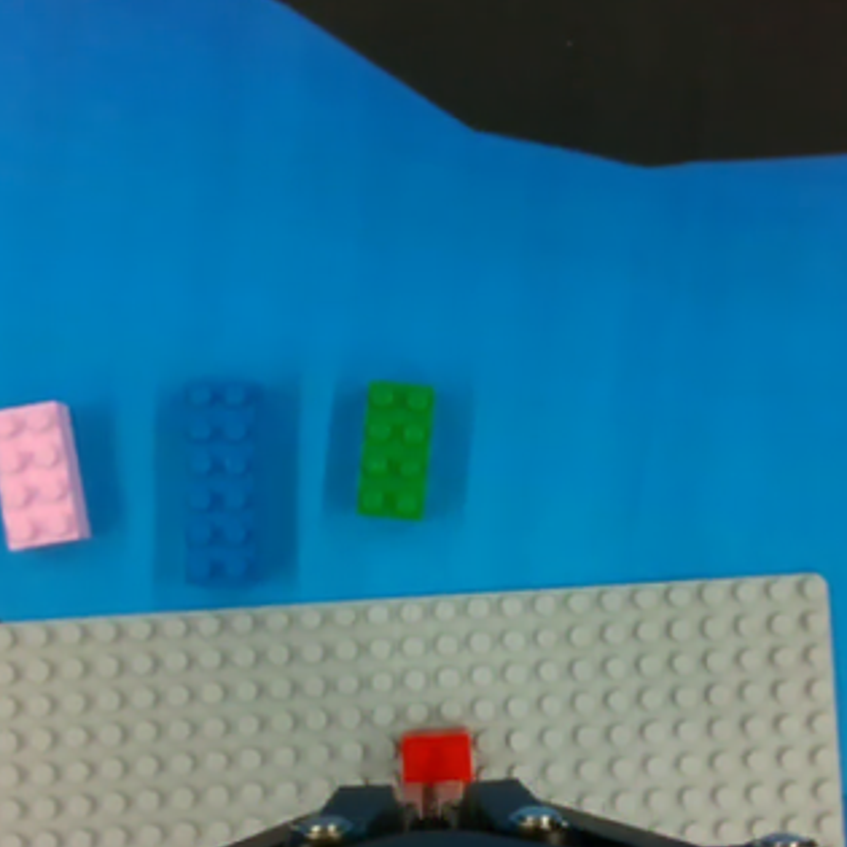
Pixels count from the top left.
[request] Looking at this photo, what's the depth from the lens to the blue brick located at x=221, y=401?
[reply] Approximately 11.3in
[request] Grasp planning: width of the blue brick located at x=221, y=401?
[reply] Approximately 0.6in
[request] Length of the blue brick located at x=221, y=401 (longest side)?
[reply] Approximately 1.9in
